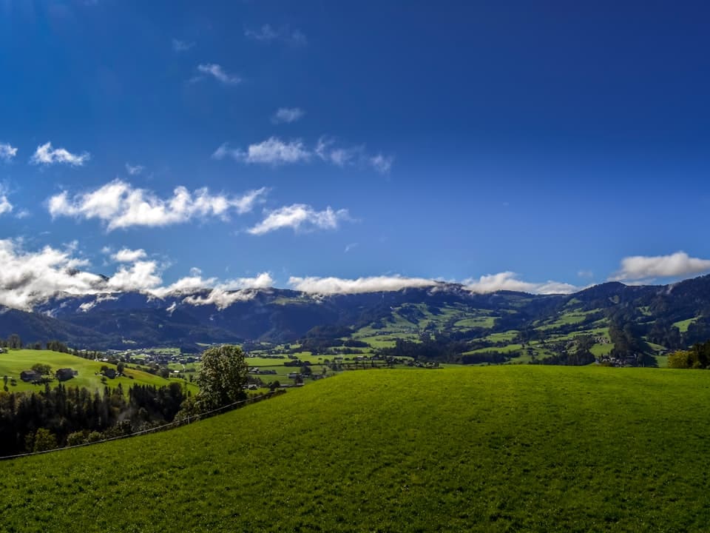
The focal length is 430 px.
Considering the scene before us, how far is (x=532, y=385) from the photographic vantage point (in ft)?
179

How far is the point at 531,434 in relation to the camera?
127 ft

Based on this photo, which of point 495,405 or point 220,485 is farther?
point 495,405

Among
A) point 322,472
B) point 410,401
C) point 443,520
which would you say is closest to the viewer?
point 443,520

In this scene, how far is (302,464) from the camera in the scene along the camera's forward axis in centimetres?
3451

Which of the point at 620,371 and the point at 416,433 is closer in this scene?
the point at 416,433

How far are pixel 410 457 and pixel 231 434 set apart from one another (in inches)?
690

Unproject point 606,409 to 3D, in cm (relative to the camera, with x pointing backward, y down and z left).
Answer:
(-4504, 1492, -2610)

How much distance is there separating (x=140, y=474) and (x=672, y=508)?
122 ft

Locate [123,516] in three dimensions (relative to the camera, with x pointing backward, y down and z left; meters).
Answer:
(-27.30, 15.92, 14.65)

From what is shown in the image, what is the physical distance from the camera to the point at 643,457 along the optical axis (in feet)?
113

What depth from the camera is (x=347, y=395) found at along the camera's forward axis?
174 feet

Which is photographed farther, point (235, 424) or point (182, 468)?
point (235, 424)

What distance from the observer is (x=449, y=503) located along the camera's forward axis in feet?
96.1

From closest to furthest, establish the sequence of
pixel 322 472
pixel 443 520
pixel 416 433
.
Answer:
pixel 443 520 → pixel 322 472 → pixel 416 433

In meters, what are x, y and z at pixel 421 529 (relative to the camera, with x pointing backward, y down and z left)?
(-26.99, 16.49, -4.17)

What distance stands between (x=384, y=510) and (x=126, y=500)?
57.1 ft

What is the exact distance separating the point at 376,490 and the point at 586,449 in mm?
18255

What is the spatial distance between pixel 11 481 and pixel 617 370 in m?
75.0

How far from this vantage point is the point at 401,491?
30.5 metres

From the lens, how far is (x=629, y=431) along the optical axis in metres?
39.0

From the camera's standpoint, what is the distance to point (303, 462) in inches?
1373

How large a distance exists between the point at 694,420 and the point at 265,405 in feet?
150
